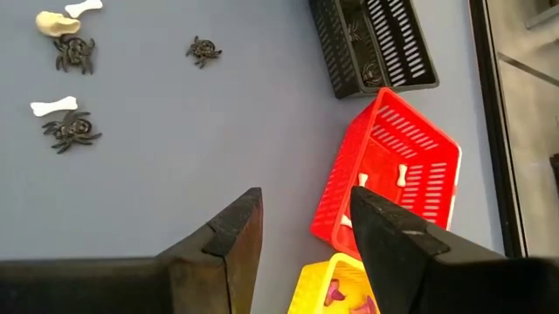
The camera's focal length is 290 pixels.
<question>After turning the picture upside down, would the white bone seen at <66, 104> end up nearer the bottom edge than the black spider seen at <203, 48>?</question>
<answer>no</answer>
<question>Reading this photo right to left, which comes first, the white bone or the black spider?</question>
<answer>the black spider</answer>
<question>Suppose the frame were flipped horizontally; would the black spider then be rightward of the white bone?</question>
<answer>no</answer>
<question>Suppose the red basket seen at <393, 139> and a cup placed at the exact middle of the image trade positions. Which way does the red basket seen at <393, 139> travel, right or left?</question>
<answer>left</answer>
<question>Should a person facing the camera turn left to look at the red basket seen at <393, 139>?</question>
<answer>yes</answer>
